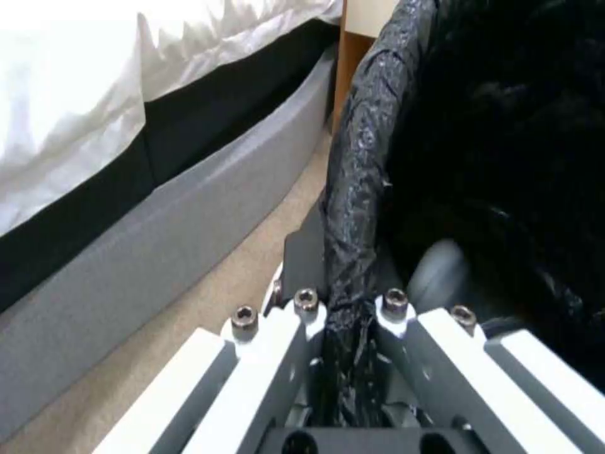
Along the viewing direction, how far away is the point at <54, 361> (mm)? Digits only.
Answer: 466
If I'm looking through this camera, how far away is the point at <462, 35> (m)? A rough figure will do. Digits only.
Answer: 0.16
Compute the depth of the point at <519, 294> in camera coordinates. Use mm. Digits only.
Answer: 213
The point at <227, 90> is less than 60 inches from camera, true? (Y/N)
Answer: Y
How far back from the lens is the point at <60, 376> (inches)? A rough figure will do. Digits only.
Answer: 19
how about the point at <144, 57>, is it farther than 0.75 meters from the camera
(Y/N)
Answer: N
